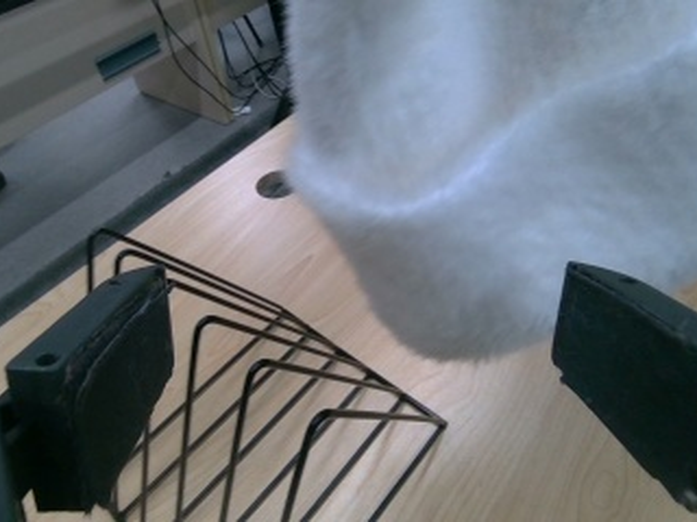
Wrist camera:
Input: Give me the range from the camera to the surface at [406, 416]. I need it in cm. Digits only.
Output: 33.0
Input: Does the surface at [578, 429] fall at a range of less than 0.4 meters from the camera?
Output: Yep.
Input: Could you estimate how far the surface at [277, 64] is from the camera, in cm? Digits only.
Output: 189.8
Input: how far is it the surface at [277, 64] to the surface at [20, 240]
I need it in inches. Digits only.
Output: 45.5
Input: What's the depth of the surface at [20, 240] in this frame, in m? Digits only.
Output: 1.369
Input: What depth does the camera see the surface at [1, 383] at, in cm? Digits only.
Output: 37.4
